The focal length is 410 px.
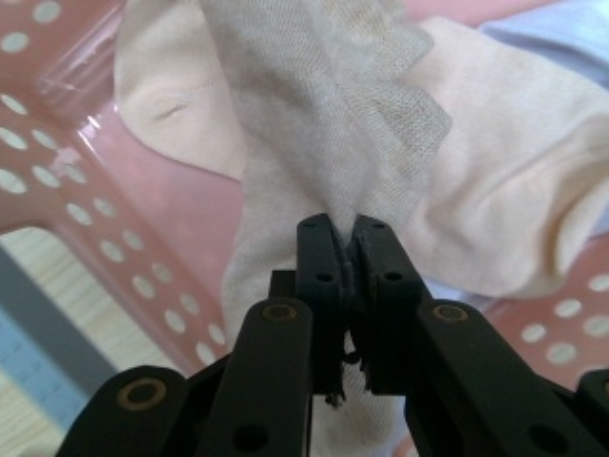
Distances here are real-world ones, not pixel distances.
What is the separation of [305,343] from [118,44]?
0.132 meters

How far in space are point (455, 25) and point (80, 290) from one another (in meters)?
0.179

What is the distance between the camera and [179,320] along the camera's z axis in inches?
5.48

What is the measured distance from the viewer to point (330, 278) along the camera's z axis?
0.083 m

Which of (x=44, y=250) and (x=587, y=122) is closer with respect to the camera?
(x=587, y=122)

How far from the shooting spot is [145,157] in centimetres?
16.4

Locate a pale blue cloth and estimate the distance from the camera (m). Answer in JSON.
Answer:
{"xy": [596, 58], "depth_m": 0.128}

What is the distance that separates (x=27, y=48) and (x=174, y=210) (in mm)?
74

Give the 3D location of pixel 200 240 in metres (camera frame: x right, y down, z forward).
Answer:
(-0.042, 0.005, 0.169)

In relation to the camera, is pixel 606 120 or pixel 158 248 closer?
pixel 606 120

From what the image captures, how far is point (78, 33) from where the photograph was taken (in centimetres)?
14.9

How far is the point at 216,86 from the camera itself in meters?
0.154

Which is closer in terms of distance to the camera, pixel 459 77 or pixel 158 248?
pixel 459 77

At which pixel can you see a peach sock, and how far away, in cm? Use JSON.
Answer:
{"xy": [510, 172], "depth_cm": 13.7}

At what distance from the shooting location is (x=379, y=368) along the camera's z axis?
0.271 feet

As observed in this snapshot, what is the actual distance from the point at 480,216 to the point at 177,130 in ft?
0.379

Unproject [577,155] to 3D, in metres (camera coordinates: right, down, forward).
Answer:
(0.093, -0.025, 0.139)

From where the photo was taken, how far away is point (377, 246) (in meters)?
0.093

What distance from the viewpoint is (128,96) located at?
15.3 centimetres

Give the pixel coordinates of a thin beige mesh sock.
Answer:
[320, 115]
